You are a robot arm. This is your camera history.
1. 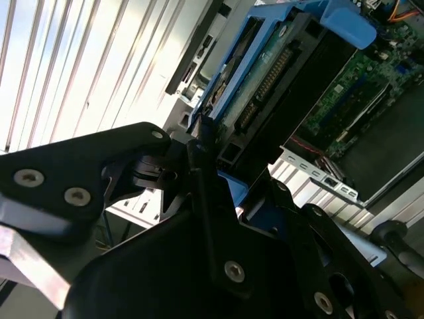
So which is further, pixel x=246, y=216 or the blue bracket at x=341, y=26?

It would be pixel x=246, y=216.

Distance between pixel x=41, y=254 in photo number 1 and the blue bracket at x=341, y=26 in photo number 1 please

Roughly 11.9 centimetres in a straight line.

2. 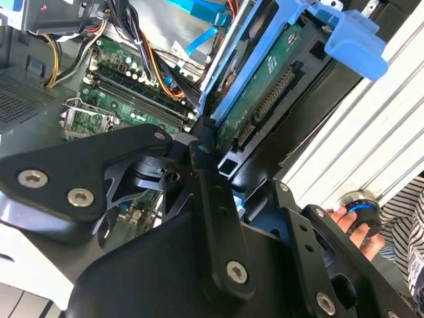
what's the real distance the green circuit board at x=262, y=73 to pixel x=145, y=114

Looks like 29.2 centimetres.

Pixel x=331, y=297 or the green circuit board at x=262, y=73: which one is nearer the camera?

Going with pixel x=331, y=297.

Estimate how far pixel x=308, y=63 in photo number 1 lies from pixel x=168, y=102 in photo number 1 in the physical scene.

I get 42.0 centimetres.

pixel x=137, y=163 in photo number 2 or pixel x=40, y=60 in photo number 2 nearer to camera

The closer one is pixel x=137, y=163 in photo number 2.

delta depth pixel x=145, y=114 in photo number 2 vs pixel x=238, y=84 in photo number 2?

Roughly 24.7 centimetres farther from the camera.

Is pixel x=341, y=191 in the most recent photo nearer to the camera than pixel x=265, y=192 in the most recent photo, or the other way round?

Looks like pixel x=265, y=192 in the most recent photo.

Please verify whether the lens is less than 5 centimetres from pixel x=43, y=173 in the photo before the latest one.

nope

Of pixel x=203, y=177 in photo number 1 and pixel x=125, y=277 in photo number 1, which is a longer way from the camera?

I think pixel x=203, y=177 in photo number 1.

